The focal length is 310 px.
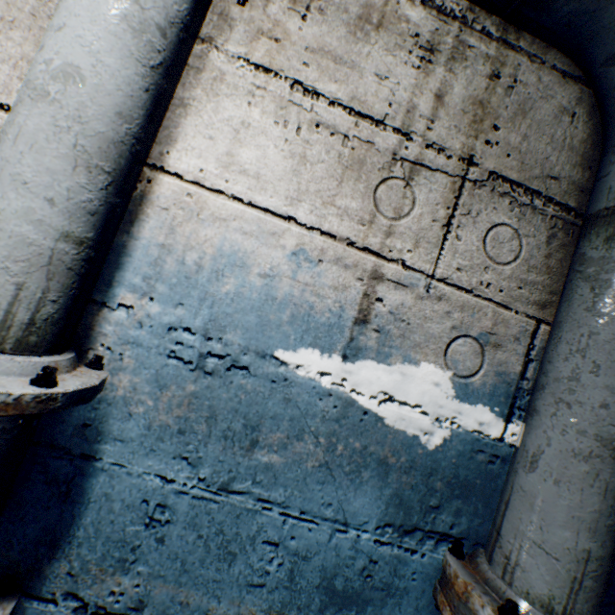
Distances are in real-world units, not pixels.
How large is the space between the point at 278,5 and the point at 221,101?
0.95 feet

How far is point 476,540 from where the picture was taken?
80 centimetres

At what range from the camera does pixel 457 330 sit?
0.81 meters

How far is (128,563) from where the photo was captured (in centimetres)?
70

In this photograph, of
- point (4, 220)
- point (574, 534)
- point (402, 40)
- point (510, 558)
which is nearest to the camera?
point (4, 220)

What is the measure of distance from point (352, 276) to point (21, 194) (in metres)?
0.66

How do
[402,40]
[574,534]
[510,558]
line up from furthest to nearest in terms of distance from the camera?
[402,40] > [510,558] > [574,534]

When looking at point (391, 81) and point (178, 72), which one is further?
point (391, 81)

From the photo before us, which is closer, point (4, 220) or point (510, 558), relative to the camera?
point (4, 220)

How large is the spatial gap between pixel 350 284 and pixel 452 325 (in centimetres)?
29

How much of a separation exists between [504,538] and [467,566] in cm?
12

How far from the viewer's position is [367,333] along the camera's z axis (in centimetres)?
78

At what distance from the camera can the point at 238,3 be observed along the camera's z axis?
759mm

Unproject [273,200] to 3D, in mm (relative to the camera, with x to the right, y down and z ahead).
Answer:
(-85, -266, 763)

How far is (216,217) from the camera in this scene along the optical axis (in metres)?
0.74

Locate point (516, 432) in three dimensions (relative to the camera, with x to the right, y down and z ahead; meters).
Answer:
(0.56, 0.34, 0.83)

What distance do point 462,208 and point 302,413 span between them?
2.25 ft

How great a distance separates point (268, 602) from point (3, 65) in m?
1.38

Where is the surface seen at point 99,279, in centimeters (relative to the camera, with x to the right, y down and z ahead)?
(-48, -7, 71)

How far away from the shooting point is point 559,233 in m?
0.86

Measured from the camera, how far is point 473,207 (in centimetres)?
83

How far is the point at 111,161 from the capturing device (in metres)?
0.58
